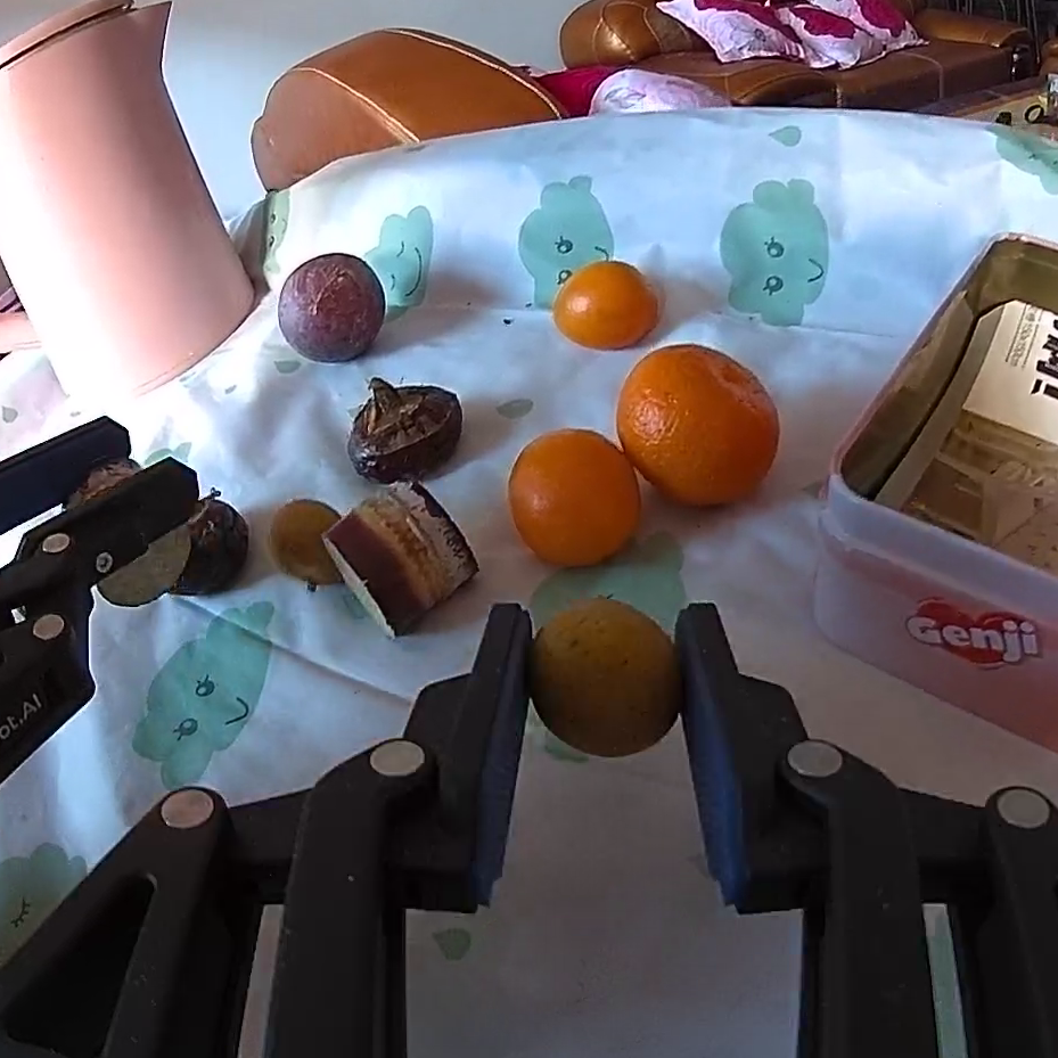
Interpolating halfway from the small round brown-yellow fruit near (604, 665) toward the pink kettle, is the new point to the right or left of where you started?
left

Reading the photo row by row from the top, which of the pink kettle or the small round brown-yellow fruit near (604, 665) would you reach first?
the pink kettle

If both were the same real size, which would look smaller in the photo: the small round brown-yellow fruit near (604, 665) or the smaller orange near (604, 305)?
the smaller orange

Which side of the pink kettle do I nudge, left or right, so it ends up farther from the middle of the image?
right

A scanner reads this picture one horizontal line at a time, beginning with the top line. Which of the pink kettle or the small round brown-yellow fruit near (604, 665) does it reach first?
the pink kettle

